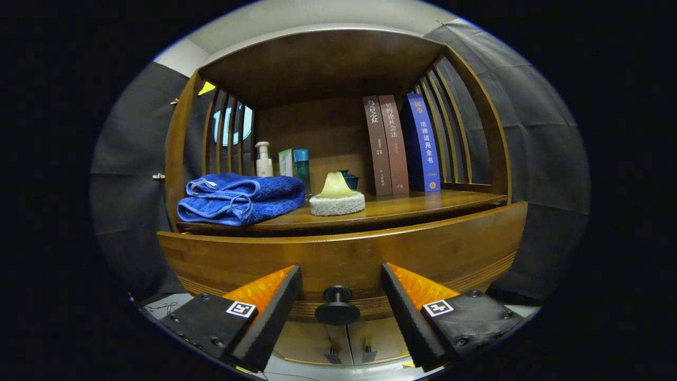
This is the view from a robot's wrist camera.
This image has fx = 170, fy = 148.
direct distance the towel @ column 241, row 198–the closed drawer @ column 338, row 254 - 13.2cm
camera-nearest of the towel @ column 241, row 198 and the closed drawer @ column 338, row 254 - the closed drawer
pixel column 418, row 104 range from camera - 31.3cm
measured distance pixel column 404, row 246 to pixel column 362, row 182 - 38.5cm
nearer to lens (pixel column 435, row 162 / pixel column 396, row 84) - pixel column 435, row 162
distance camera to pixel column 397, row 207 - 21.2cm
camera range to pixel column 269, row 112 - 48.1cm
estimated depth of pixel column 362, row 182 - 50.8cm
